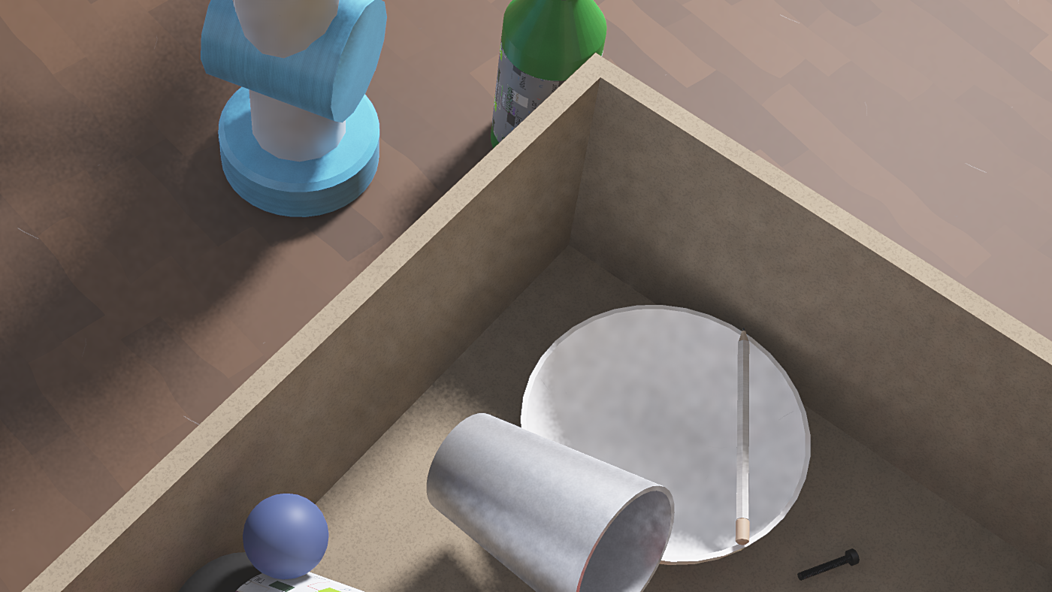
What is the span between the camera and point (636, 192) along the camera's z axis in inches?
38.59

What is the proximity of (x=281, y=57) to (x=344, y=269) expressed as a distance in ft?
0.507

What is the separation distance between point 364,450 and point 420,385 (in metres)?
0.052

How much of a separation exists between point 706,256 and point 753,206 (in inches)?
2.70

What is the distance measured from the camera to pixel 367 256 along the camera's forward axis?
105.2cm

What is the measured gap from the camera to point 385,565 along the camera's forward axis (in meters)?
0.929

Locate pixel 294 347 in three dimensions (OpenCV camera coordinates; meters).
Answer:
(-0.117, 0.026, 0.811)

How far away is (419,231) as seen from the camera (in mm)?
857

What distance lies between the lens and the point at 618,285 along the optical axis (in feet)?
3.453

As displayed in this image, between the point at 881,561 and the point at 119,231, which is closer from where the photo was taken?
the point at 881,561

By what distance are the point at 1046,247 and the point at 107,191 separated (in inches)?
24.99

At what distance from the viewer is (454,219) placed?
868 mm

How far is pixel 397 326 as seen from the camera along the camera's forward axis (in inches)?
35.04

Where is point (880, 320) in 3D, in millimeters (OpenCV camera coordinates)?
(200, 14, 911)

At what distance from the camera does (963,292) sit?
2.842 ft

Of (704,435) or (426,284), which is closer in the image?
(426,284)

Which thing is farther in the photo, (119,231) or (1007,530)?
(119,231)
